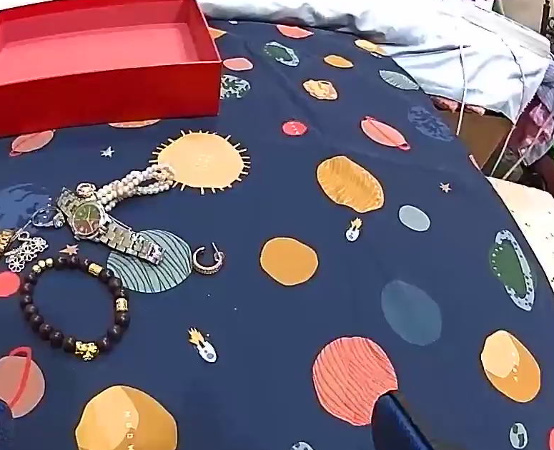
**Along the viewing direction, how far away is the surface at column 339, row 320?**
~23.6 centimeters

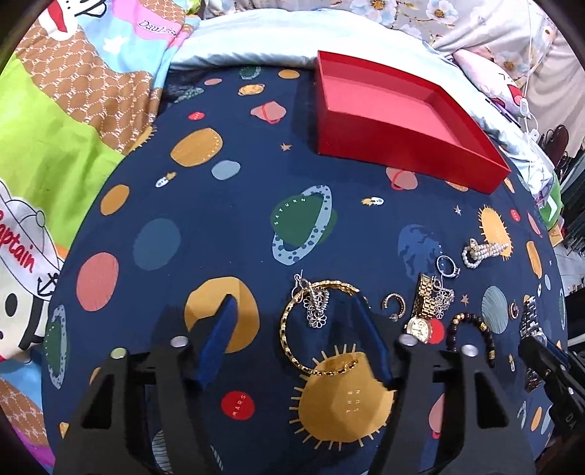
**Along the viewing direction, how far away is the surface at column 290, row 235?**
~15.4 centimeters

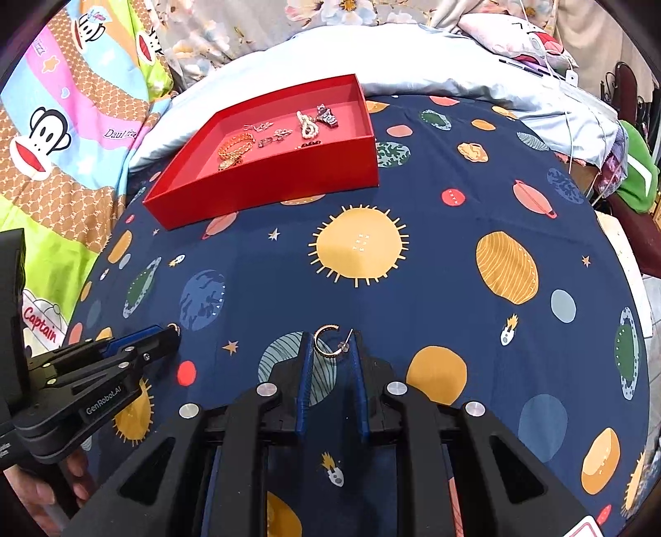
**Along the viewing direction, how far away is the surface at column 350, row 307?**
~15.6 centimeters

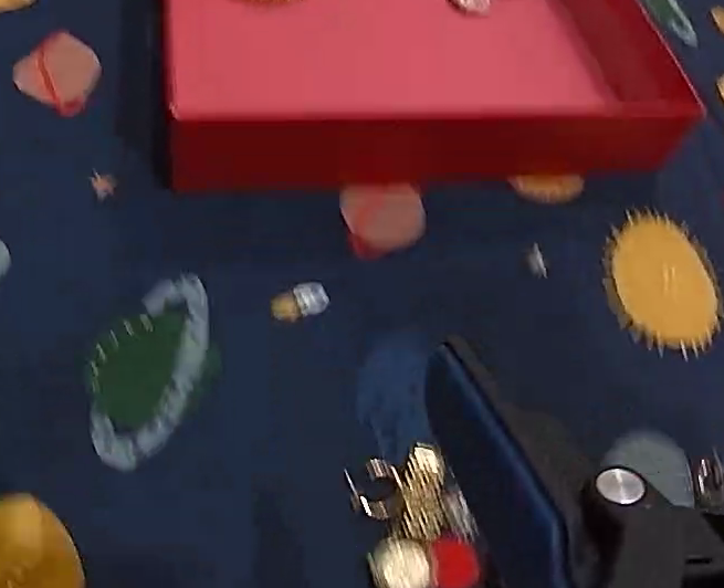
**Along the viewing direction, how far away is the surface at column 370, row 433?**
~24.0 centimeters

